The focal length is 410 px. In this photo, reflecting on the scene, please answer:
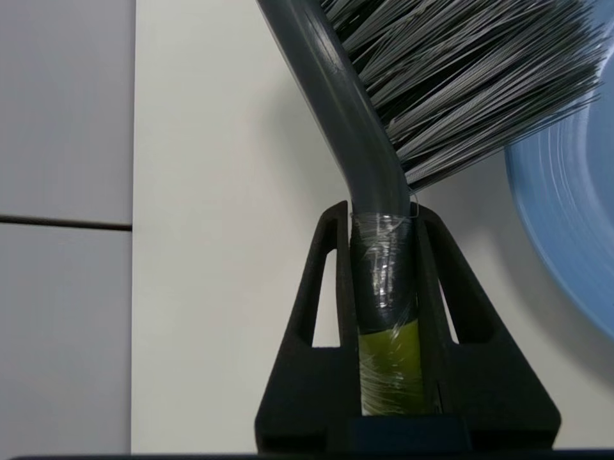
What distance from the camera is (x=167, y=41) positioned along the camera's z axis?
0.993 feet

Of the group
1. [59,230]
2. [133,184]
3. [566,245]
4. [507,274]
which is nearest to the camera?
[566,245]

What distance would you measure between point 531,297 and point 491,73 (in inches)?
4.10

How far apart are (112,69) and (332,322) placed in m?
0.25

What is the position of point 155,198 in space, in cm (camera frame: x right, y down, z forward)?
(-10.4, -2.2, 30.0)

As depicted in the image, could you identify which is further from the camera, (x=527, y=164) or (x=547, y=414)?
(x=527, y=164)

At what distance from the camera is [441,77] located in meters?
0.11

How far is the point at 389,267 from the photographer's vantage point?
0.10 metres

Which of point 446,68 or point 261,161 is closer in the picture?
point 446,68

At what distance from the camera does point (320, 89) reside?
10.9 centimetres

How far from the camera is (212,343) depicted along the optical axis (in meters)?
0.27

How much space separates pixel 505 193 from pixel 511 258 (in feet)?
0.10

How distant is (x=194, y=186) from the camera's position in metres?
0.28

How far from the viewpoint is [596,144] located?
151 mm

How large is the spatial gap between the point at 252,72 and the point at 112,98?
0.384 feet

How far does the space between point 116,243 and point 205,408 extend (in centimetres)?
12.9

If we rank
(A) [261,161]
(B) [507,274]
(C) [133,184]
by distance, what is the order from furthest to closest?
1. (C) [133,184]
2. (A) [261,161]
3. (B) [507,274]

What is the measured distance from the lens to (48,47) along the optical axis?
281 millimetres

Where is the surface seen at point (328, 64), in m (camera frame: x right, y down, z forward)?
(0.006, -0.043, 0.107)

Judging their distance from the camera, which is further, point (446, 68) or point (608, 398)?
point (608, 398)

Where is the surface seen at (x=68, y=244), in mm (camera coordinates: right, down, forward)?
(-150, 9, 278)

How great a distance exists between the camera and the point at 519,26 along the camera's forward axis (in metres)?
0.11

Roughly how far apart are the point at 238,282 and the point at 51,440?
14.5 centimetres
